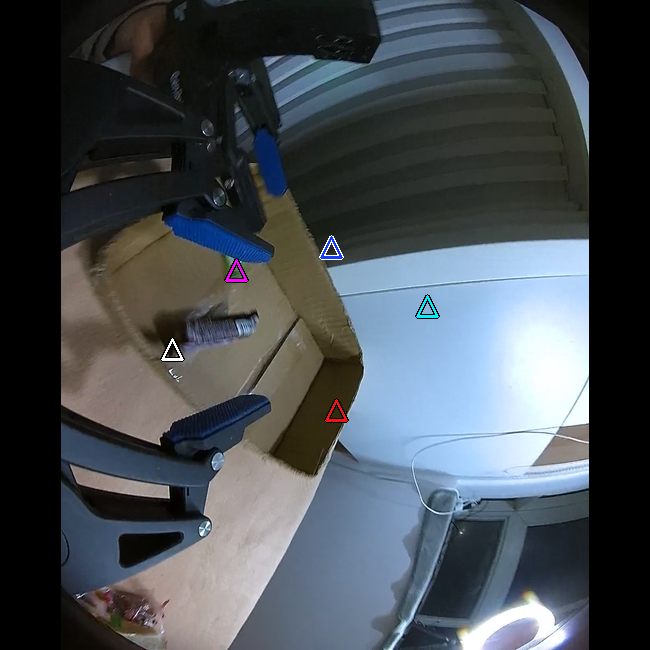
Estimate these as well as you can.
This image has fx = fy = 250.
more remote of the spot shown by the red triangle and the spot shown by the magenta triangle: the spot shown by the red triangle
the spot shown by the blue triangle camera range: 29.5 cm
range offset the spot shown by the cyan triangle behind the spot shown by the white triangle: 7.3 cm
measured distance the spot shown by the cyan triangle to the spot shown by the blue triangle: 13.4 cm
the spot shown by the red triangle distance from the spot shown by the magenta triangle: 18.4 cm
